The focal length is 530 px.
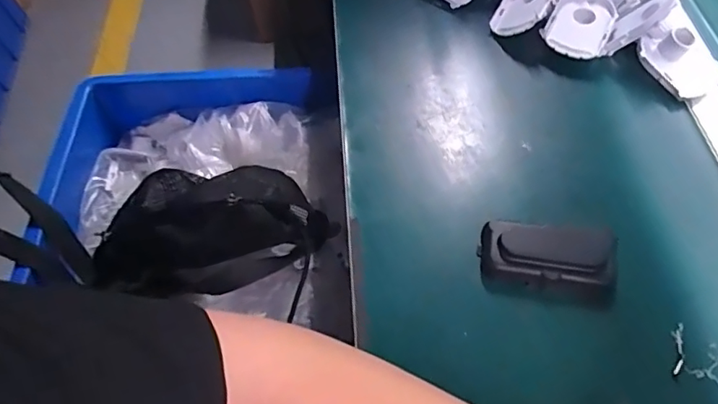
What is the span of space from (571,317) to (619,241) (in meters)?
0.078

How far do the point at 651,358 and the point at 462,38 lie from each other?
0.361m

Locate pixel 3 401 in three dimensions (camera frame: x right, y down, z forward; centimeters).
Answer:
(-13.6, 7.7, 22.4)

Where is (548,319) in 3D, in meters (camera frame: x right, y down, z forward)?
(0.148, 0.091, 0.400)

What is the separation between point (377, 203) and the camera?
18.36 inches

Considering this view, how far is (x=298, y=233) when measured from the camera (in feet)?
2.102

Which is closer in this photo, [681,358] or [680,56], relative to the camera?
[681,358]

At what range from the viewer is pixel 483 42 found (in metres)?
0.547

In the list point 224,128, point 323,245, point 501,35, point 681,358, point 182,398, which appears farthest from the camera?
point 224,128

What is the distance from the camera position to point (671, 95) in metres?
0.490

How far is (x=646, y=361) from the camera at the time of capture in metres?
0.377

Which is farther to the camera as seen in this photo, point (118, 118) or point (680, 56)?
point (118, 118)

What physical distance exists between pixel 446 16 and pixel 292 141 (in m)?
0.273

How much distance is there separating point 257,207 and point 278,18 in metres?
1.001

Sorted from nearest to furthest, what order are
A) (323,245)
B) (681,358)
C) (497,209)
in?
(681,358)
(497,209)
(323,245)

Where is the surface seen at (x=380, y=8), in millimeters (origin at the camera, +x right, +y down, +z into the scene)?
(25, -223, 592)

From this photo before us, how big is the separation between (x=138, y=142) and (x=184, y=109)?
0.087 meters

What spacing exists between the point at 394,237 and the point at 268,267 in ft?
0.724

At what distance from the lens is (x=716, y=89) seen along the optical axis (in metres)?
0.491

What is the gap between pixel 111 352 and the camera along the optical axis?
262mm

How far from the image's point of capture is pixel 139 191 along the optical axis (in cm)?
68.4

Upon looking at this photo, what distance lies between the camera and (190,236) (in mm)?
612

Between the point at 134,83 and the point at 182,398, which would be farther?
the point at 134,83
